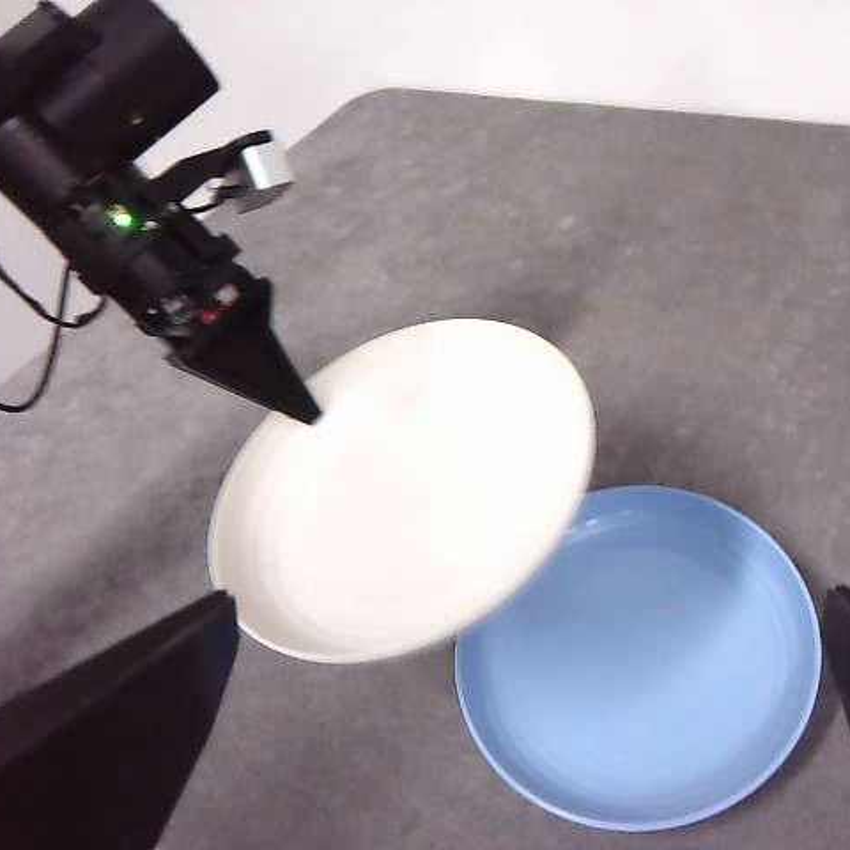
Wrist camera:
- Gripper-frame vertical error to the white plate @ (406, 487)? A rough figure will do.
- 11cm down.
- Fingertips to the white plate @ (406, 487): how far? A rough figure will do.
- 30cm.
